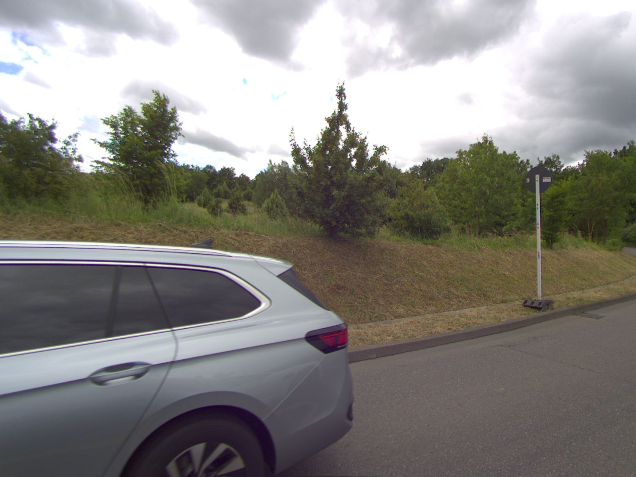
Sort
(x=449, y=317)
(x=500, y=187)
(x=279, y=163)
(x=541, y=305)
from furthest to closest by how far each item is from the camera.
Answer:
(x=279, y=163) > (x=500, y=187) > (x=541, y=305) > (x=449, y=317)

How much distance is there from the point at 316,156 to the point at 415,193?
19.3 ft

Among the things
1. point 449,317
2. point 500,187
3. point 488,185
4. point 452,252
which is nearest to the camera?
point 449,317

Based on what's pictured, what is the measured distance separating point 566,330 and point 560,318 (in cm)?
114

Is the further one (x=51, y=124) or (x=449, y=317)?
(x=51, y=124)

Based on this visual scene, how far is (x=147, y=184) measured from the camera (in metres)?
10.2

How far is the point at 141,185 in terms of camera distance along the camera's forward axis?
1029 centimetres

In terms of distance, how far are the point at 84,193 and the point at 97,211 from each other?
0.43 metres

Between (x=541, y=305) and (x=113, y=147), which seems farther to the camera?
(x=113, y=147)

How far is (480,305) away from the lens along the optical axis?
331 inches

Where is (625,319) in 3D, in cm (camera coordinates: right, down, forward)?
(636, 161, 776)

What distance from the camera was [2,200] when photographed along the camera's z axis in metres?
7.11

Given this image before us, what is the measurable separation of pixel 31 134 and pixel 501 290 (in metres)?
11.0

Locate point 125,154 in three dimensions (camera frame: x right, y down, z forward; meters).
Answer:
(-4.70, -1.99, 9.90)

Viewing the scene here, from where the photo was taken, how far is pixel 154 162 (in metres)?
10.2

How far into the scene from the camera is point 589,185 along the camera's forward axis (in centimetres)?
2612

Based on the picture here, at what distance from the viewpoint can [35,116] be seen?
7754mm

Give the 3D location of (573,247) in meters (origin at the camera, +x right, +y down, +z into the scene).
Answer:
(11.76, 0.38, 17.39)

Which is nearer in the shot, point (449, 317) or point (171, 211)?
point (449, 317)

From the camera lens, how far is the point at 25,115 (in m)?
8.11

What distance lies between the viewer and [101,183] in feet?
31.4

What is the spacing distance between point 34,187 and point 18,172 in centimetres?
40

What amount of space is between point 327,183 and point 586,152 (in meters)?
31.7
